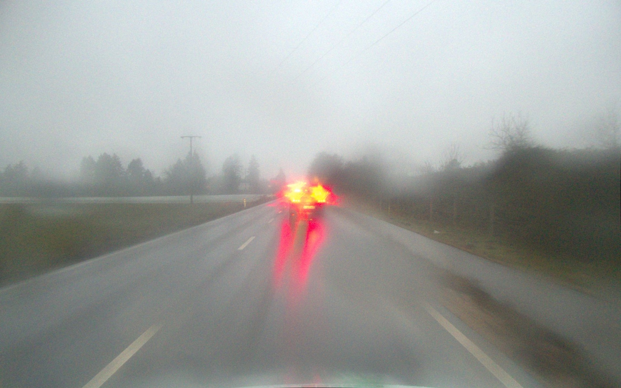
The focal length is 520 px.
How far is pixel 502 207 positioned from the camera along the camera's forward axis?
19.9m

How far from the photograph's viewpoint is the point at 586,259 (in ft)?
47.5

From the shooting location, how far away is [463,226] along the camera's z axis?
2465 centimetres

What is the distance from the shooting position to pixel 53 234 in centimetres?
3576

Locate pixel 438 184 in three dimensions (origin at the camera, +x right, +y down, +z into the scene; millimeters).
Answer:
(10015, -520, 42685)

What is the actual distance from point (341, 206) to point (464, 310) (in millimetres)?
14997

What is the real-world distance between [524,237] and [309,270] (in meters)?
8.89

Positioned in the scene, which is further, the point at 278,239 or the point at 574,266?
the point at 278,239

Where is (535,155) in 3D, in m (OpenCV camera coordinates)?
(17.23, -2.63, 40.88)

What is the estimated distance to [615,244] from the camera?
13648 mm

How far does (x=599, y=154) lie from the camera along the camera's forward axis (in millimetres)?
28952

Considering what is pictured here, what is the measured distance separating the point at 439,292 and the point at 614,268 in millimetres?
6095

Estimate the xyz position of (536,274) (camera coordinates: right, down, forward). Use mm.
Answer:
(4965, 1803, 11761)

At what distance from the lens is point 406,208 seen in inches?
1572

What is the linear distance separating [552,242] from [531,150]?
29.4 m

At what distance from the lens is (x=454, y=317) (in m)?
6.67

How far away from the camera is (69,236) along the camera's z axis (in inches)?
1335

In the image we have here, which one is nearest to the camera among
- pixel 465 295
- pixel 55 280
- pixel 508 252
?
pixel 465 295

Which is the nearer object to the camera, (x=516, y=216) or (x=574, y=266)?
(x=574, y=266)

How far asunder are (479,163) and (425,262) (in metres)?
43.5

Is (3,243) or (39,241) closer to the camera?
(3,243)

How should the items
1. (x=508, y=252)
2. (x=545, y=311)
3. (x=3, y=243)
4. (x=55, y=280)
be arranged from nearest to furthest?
(x=545, y=311) → (x=55, y=280) → (x=508, y=252) → (x=3, y=243)

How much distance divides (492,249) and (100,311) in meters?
12.4
